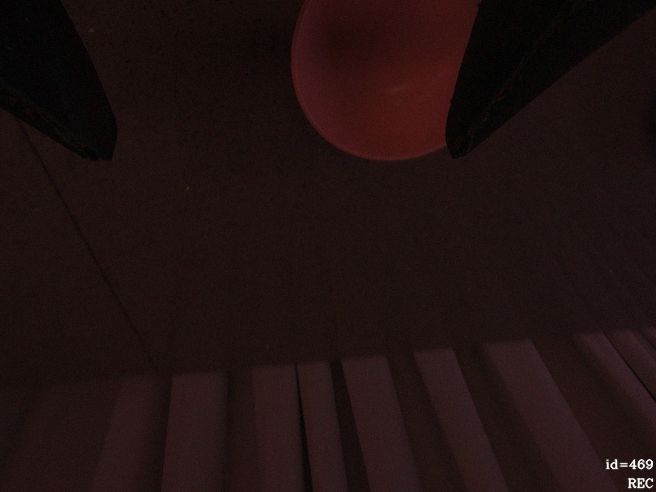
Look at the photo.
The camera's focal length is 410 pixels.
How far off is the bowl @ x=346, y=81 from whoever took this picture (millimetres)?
292 millimeters
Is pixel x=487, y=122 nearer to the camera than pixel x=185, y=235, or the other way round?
pixel x=487, y=122
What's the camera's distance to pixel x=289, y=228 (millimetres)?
396 millimeters
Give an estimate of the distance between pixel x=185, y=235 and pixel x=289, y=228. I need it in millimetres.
98 millimeters
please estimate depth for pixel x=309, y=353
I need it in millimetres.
571 millimeters
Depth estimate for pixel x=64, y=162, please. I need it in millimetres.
310 millimeters
